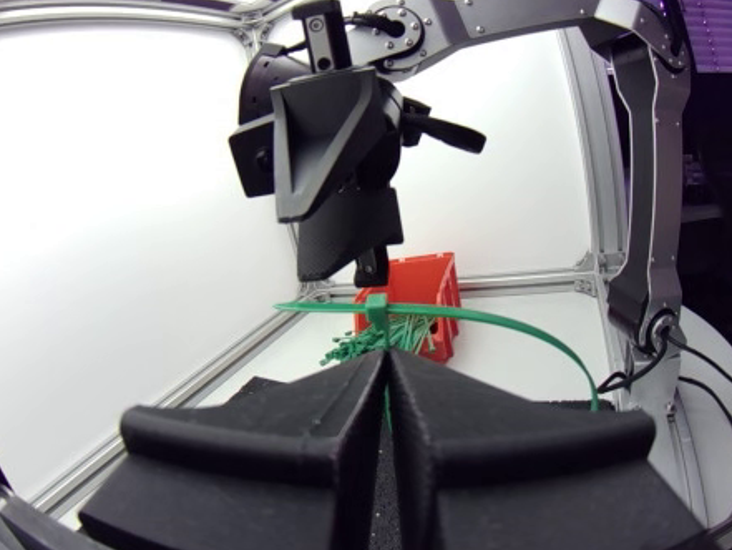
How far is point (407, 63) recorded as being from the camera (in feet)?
0.807

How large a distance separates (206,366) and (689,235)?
2065mm

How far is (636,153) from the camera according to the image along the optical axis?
0.265 meters

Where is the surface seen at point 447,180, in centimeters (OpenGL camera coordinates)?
(17.1, 20.0, -76.5)

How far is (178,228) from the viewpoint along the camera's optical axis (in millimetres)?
678

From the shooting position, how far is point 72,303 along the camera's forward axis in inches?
18.74

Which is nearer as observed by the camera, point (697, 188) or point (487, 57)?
point (487, 57)

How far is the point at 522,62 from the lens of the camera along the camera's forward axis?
600mm

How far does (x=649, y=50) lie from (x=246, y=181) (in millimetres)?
341

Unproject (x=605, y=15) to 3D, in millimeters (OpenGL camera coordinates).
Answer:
(201, 218, -214)

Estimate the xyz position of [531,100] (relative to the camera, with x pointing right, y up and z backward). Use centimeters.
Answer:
(32.0, 33.7, -62.3)

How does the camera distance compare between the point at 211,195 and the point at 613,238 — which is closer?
the point at 613,238

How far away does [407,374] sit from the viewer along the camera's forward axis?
81 millimetres

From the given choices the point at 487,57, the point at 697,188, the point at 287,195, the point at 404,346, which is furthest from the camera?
the point at 697,188

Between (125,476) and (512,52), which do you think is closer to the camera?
(125,476)

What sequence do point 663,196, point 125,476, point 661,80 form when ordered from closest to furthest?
point 125,476, point 661,80, point 663,196

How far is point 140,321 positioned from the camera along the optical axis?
0.594 metres

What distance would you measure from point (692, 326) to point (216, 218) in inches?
36.71

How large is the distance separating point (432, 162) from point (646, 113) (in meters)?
0.544

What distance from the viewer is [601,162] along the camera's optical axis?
0.571 m

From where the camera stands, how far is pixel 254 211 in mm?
870

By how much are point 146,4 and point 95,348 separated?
2.160 ft

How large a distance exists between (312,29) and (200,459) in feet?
0.566
